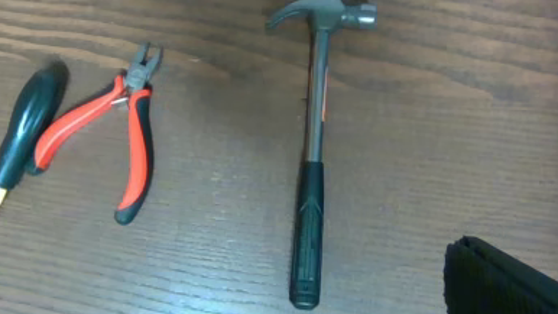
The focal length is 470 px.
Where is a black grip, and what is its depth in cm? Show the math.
Pixel: (310, 200)
Opposite edges: (304, 309), (310, 163)
Apparent size = √((310 - 304)² + (309 - 163)²) = 146 px
Actual size ≈ 8.1 cm
Depth = focal length · actual size / apparent size = 470 · 8.1 / 146 = 26.1 cm
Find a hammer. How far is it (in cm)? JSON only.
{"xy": [333, 15], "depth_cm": 28.9}
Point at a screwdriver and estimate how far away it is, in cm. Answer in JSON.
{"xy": [44, 90], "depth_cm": 28.9}
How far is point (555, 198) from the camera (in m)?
0.268
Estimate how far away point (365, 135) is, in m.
0.285
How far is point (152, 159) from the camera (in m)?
0.291
